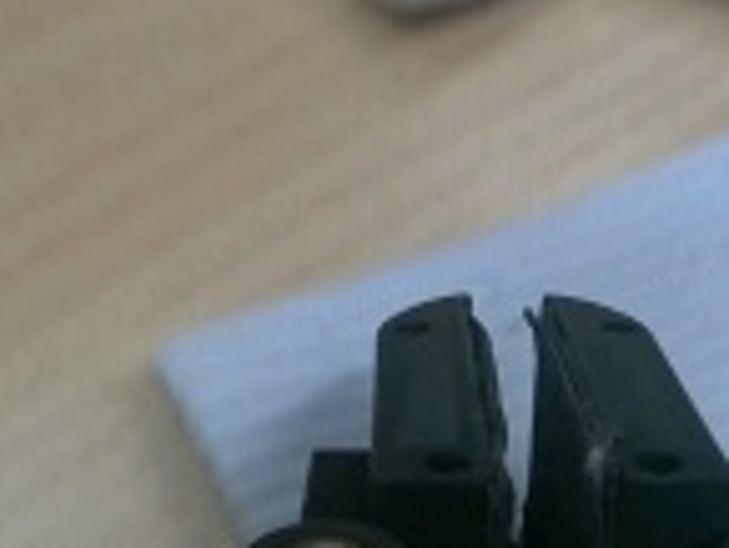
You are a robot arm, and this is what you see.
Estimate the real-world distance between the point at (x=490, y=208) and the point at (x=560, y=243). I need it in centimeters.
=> ~1.7 cm
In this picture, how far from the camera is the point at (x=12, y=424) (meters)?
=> Close to 0.126 m.
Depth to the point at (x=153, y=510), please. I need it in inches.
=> The camera is 4.7 in from the point at (x=153, y=510).
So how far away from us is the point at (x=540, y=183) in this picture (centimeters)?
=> Looks like 14.3 cm.
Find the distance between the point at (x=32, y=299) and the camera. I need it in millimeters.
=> It's 136 mm away.
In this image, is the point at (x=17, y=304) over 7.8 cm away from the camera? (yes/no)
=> Yes
